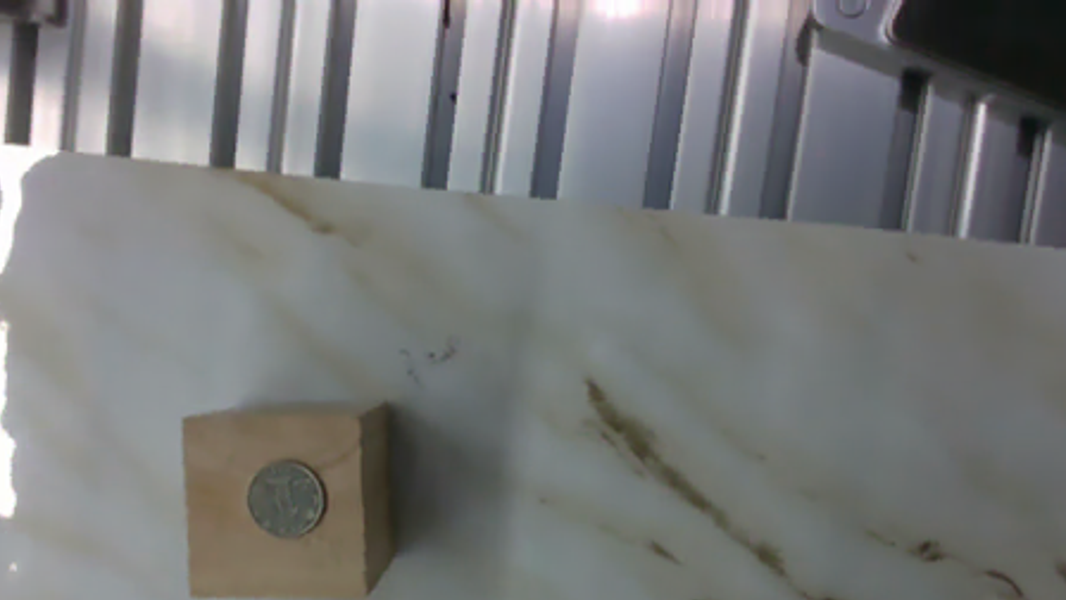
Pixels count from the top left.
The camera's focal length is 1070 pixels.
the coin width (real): 25 mm
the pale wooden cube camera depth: 346 mm
